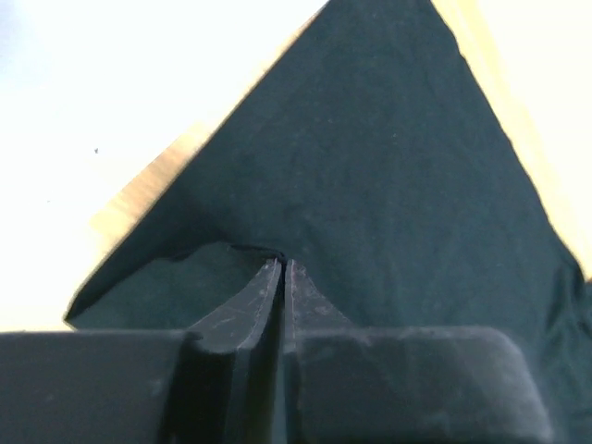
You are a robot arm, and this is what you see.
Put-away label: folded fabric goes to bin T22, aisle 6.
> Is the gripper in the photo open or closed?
Closed, or nearly so
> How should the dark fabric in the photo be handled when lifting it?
Grip it firmly but gently and lift it slowly so that it doesn't slip or bunch up.
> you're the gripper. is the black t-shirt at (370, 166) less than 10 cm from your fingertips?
nope
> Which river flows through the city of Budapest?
The Danube flows through Budapest.
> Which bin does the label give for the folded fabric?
Bin T22
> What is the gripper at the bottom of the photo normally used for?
It is used to grasp, hold and move objects.
